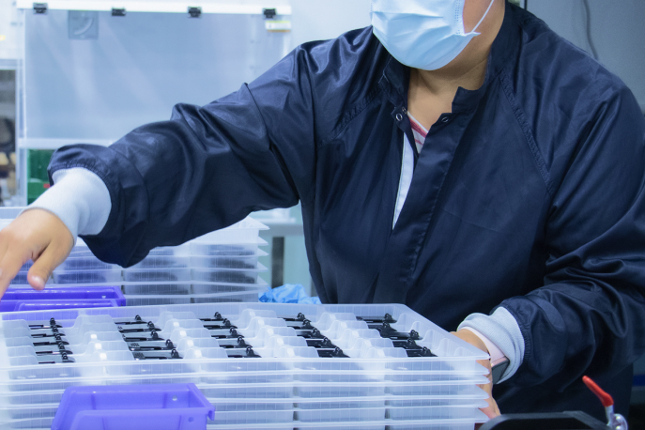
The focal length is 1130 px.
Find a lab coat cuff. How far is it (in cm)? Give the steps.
Position in the image: (77, 201)
Edge pixels: (50, 187), (107, 218)
Span in pixels = √((107 - 50)² + (218 - 187)²) = 65 px
Physical span ≈ 6.5 cm
Depth = focal length × physical span / span in pixels = 1130 × 6.5 / 65 = 113.0 cm
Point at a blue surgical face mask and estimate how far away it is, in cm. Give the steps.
Position in the image: (422, 21)
Edge pixels: (371, 7), (478, 34)
Span in pixels = √((478 - 371)² + (34 - 7)²) = 110 px
Physical span ≈ 13.1 cm
Depth = focal length × physical span / span in pixels = 1130 × 13.1 / 110 = 134.6 cm
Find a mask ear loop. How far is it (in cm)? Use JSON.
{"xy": [487, 7], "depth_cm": 135.1}
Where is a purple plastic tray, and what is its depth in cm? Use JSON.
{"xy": [48, 303], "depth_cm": 122.3}
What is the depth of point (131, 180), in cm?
119.1
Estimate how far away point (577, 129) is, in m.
1.26
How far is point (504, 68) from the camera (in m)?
1.34
